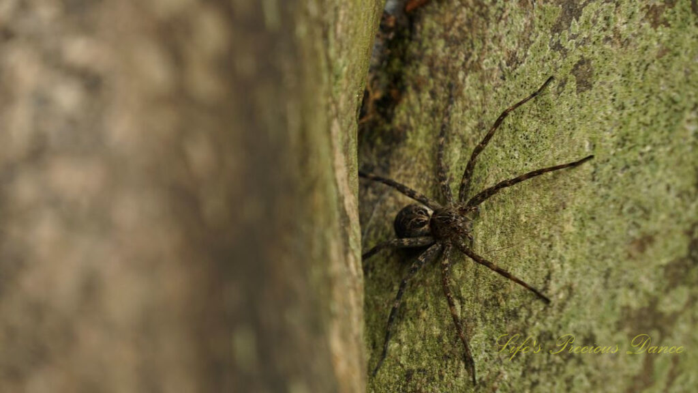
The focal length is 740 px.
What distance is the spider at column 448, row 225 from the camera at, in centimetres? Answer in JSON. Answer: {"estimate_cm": 16.3}
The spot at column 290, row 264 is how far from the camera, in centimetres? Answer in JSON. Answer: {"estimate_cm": 10.4}
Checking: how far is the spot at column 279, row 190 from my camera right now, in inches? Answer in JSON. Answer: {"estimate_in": 4.1}
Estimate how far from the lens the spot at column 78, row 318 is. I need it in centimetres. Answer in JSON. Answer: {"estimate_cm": 8.9}
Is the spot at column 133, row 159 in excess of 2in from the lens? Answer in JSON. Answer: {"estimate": true}
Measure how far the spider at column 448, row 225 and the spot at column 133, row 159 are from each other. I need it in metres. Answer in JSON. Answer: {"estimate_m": 0.088}
